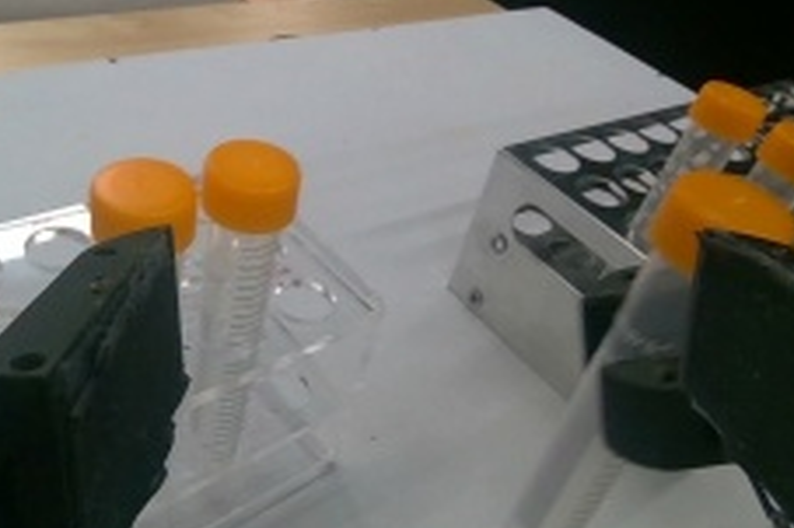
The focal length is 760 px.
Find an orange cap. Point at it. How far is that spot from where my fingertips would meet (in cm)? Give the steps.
Where the fingertips would meet: pixel (420, 316), depth ≈ 11.4 cm
Orange cap: pixel (250, 169), depth ≈ 16.1 cm
Ahead = object depth - fingertip depth = 16.1 - 11.4 = 4.7 cm
Right of the fingertips ≈ -3.2 cm
Down from the fingertips ≈ -2.8 cm
Distance = √(ahead² + right² + down²) = √(4.7² + (-3.2)² + (-2.8)²) = 6.3 cm
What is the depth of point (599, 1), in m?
1.320
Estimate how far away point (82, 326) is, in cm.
7.6
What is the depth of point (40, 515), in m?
0.072
